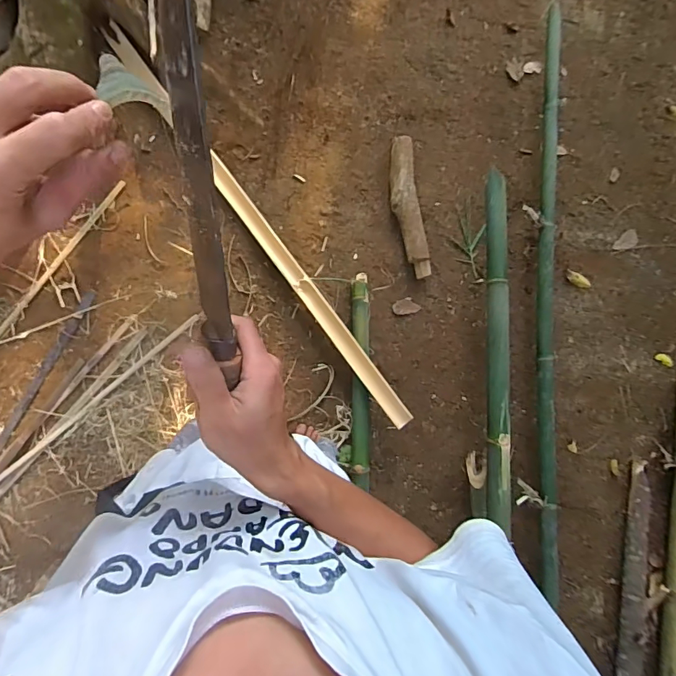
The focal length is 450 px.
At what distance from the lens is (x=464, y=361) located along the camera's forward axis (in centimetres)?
153.9

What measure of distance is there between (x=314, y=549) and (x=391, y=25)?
189.2 centimetres

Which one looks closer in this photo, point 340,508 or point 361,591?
point 361,591

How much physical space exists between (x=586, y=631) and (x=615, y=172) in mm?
1657

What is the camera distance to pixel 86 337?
4.935 ft

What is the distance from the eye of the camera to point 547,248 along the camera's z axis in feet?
4.787

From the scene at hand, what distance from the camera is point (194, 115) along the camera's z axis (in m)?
1.610

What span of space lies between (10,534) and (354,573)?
159.5 cm

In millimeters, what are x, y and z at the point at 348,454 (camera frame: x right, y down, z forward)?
(35, 379, 1456)

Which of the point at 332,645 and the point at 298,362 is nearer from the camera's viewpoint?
the point at 332,645

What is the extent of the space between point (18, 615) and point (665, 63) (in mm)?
2538

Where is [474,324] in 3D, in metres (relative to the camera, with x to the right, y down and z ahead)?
(0.474, -0.046, 1.548)

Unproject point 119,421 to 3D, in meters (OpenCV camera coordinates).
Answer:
(-0.715, 0.274, 1.464)

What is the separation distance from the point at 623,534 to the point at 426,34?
193.9cm

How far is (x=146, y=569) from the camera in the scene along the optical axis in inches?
12.52

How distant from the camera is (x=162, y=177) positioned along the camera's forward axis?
62.36 inches

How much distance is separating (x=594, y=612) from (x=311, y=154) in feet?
6.105

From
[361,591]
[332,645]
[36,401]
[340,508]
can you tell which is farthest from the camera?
[36,401]

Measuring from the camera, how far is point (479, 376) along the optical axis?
1.506 meters

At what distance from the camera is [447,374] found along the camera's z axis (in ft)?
5.080

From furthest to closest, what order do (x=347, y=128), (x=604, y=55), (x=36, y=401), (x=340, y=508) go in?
(x=604, y=55) → (x=347, y=128) → (x=36, y=401) → (x=340, y=508)

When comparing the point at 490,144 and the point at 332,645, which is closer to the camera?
the point at 332,645

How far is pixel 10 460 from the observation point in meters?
1.446
